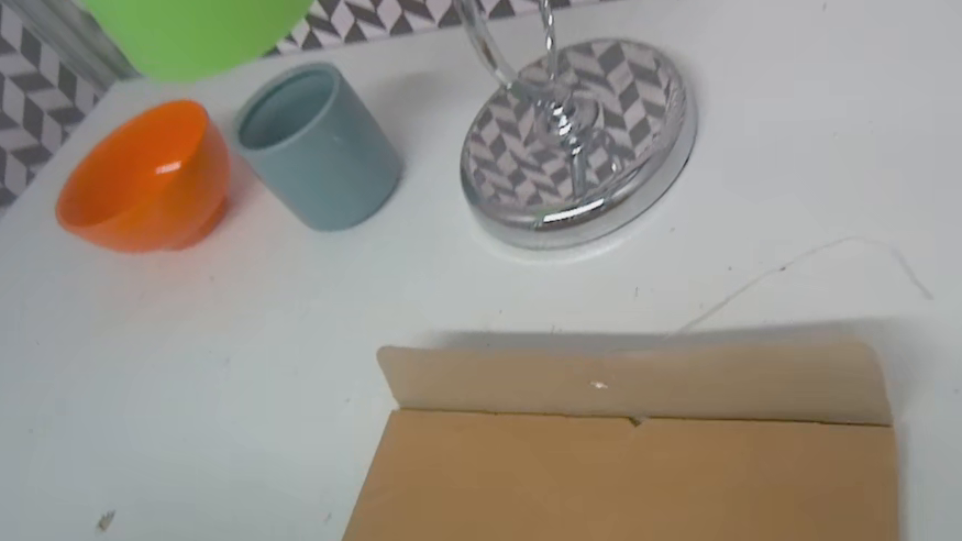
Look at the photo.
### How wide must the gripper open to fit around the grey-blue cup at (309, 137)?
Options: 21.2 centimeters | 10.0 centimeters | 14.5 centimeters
10.0 centimeters

